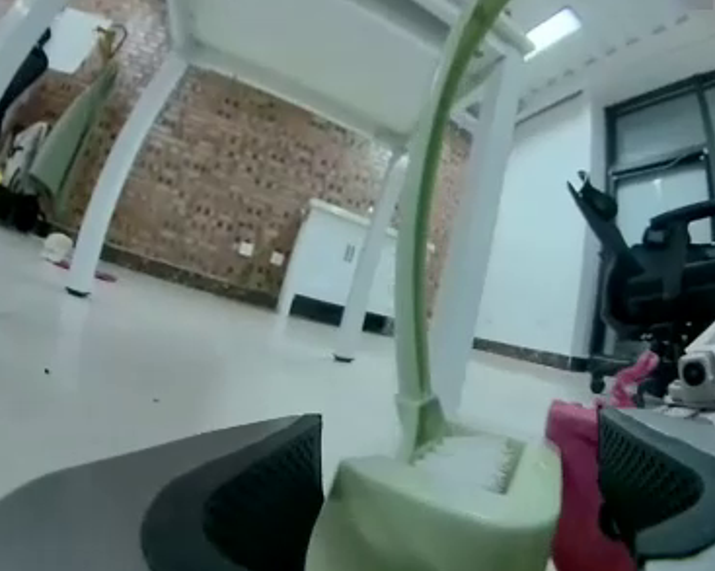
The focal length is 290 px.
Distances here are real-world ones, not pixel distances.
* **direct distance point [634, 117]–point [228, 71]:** 3.15 metres.
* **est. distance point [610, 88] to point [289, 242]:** 3.20 metres.
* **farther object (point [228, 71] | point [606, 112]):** Point [606, 112].
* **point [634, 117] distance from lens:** 1.65 metres.
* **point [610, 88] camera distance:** 1.67 metres.
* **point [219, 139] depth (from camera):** 2.21 metres.
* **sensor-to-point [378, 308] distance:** 2.14 metres.
